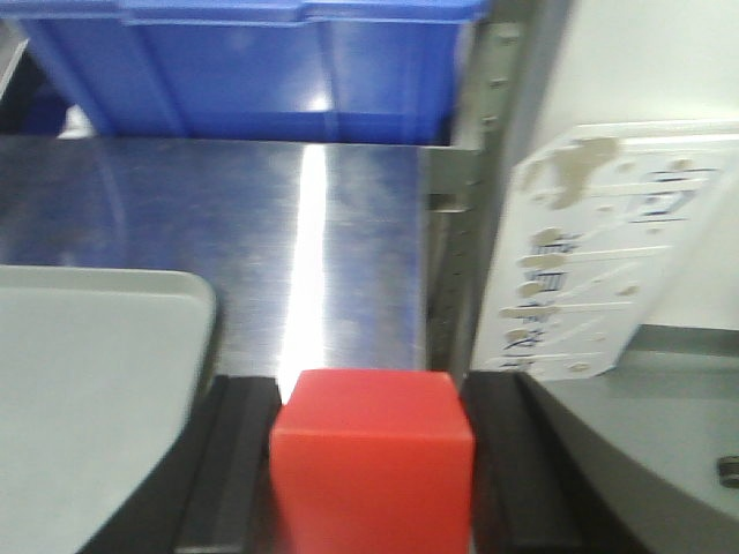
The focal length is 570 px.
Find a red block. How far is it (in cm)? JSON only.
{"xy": [373, 444], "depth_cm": 9.1}
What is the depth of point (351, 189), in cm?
45.6
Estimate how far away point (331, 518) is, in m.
0.09
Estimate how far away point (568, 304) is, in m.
0.99
